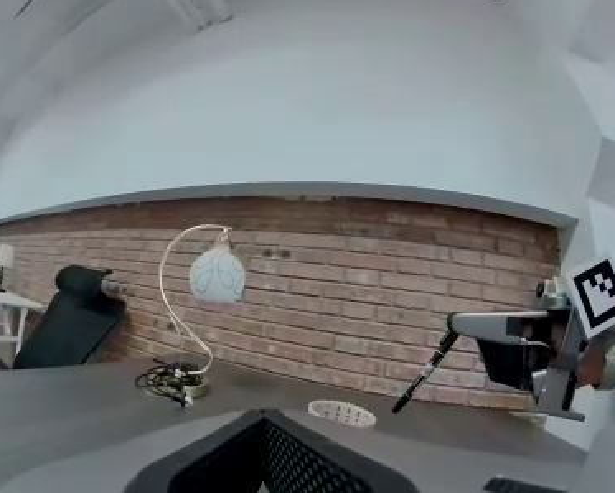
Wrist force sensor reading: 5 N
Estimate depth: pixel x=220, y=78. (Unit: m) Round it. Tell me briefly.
That's 1.17m.
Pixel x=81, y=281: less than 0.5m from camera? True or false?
False.
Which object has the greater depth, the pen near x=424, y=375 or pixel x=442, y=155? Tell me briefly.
Pixel x=442, y=155, it's more distant.
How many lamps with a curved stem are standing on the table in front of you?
There is one lamp with a curved stem on the table.
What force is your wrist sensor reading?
5 N
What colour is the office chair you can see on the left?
The office chair is black.
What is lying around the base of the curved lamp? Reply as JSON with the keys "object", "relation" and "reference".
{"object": "bundle of cable", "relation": "next to", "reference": "lamp base"}
